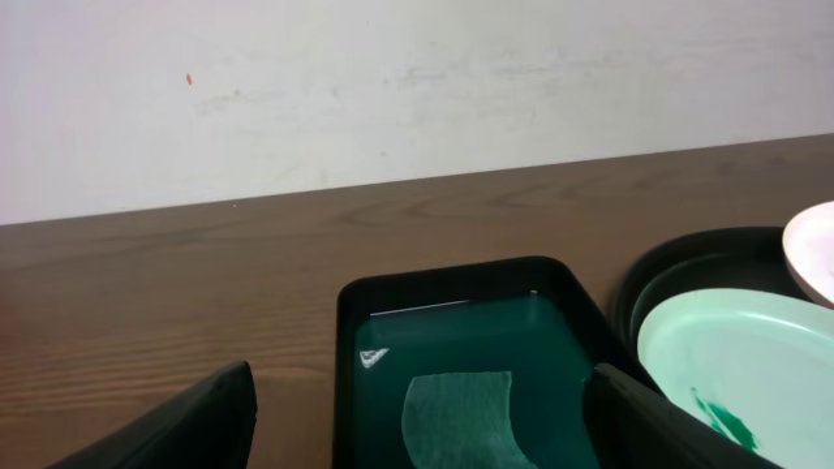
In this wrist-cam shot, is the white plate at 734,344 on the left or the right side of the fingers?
Right
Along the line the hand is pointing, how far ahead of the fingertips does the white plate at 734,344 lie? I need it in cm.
17.0 cm
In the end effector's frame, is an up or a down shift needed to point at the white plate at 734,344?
Down
